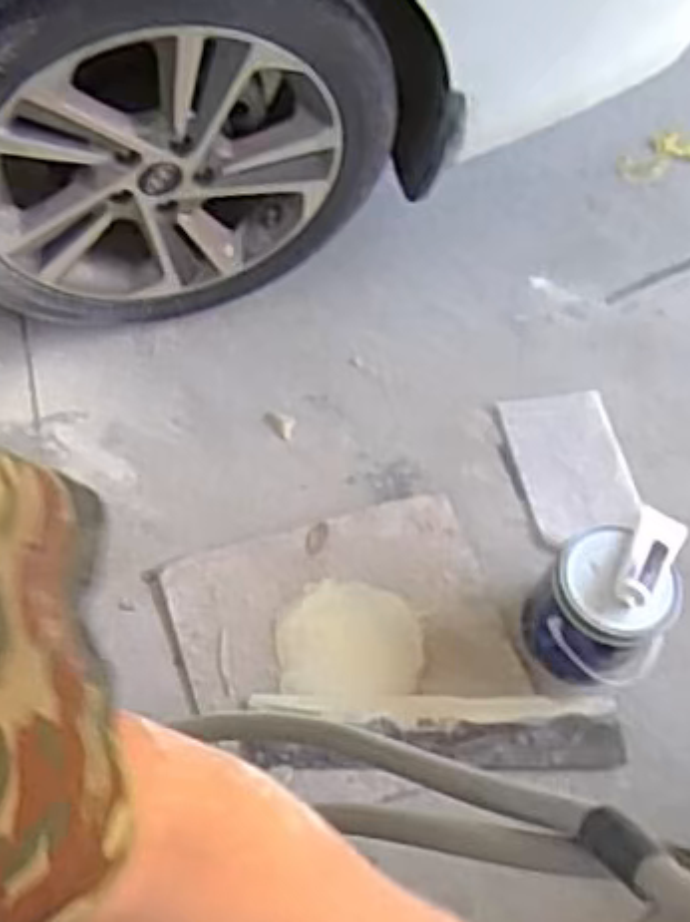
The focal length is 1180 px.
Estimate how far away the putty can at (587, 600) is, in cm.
144.2
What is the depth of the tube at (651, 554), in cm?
138.4
